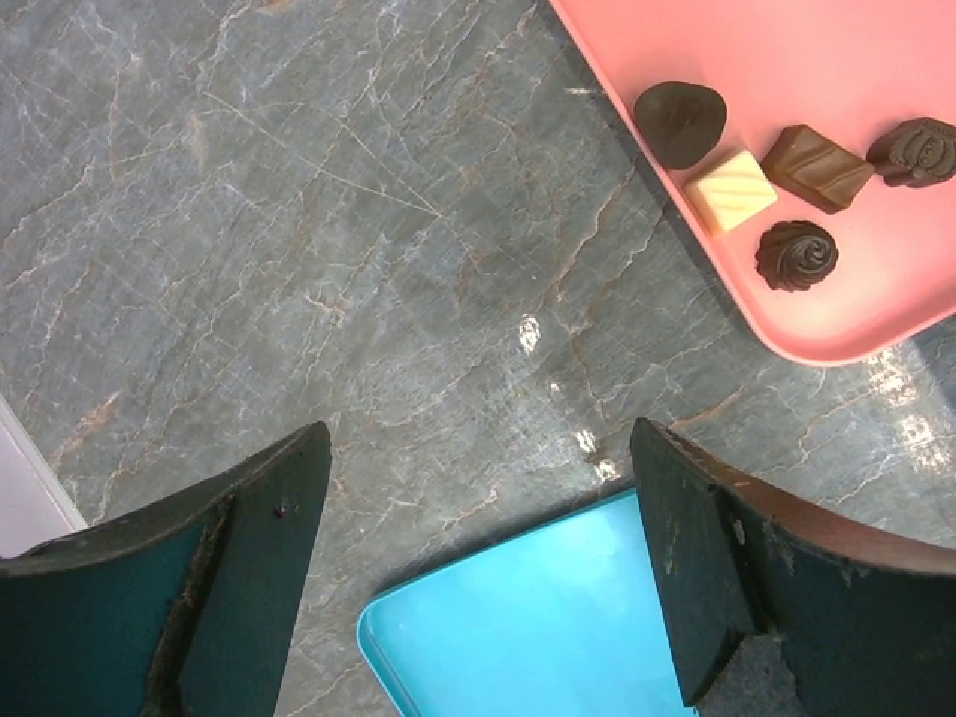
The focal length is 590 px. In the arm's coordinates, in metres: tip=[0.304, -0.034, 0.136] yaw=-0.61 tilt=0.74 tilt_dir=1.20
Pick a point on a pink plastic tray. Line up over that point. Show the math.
Pink plastic tray: pixel (847, 67)
Going straight down, the gripper lands at: (539, 358)
Error right in the image ≈ 0.118 m
Error up in the image ≈ 0.117 m
Image right, in the arm's axes = (cos(yaw), sin(yaw)) = (cos(-0.61), sin(-0.61)) = (0.820, -0.573)
Image up, in the arm's axes = (-sin(yaw), cos(yaw)) = (0.573, 0.820)
Move = error right × image right + error up × image up = 0.118 × (0.820, -0.573) + 0.117 × (0.573, 0.820) = (0.164, 0.028) m
New position = tip + move = (0.304, -0.034) + (0.164, 0.028) = (0.468, -0.006) m
Distance to move = √(0.164² + 0.028²) = 0.166 m
Lined up before the move (within 0.02 m)? 0.166 ≥ 0.02, so no
